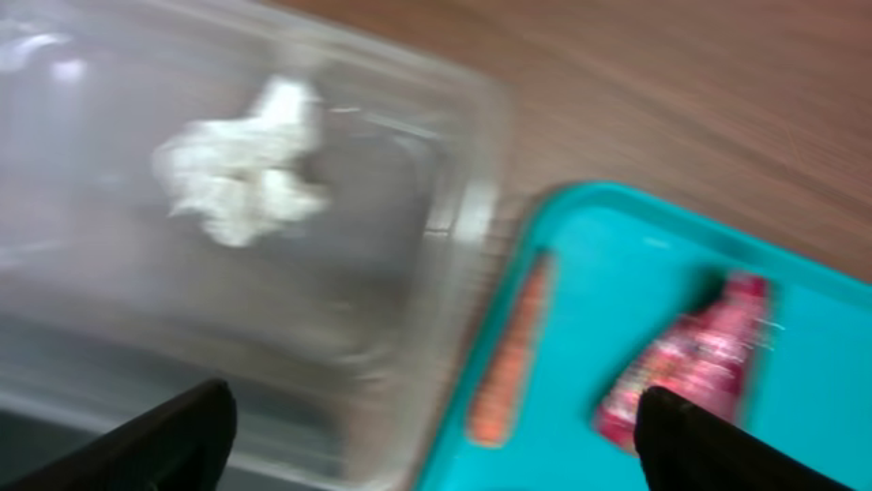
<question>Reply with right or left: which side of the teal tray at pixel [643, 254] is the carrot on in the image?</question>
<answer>Left</answer>
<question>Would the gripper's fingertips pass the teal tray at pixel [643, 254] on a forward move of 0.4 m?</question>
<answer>Yep</answer>
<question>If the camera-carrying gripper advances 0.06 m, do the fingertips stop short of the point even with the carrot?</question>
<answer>Yep</answer>
